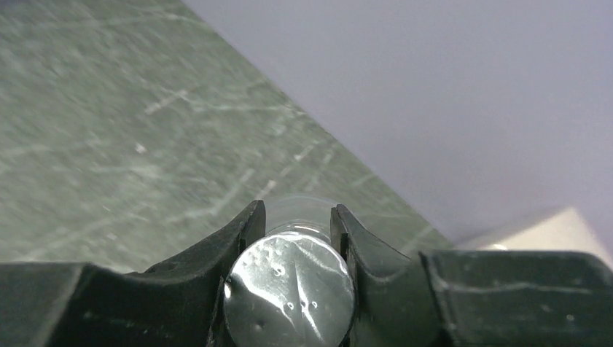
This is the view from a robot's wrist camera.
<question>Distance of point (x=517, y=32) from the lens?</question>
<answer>349 millimetres</answer>
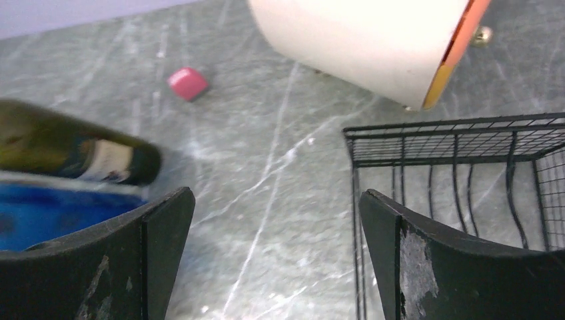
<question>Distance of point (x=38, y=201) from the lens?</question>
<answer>290 millimetres</answer>
